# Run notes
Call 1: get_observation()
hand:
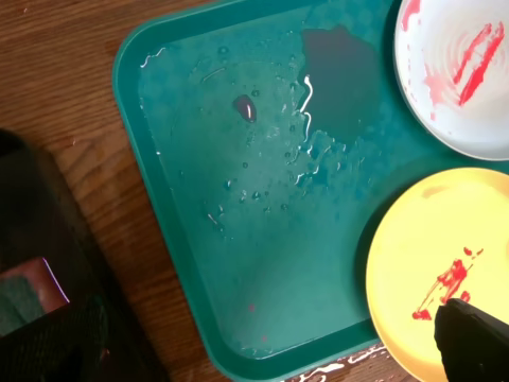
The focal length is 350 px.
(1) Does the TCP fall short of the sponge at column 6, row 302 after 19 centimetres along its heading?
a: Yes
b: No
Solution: b
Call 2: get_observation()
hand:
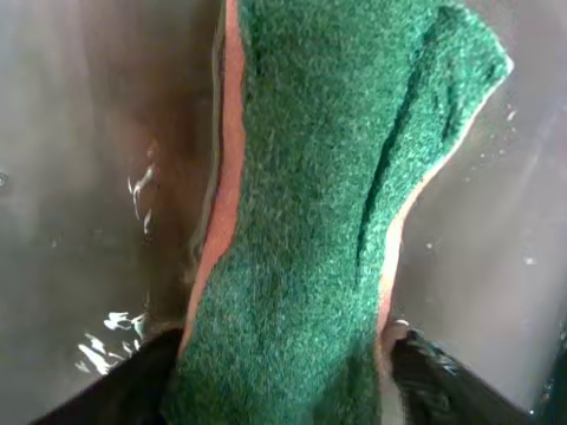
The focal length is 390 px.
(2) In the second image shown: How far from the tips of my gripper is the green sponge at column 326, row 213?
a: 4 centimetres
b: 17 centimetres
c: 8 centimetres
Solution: a
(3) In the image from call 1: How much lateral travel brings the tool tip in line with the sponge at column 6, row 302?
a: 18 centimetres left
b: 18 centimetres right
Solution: a
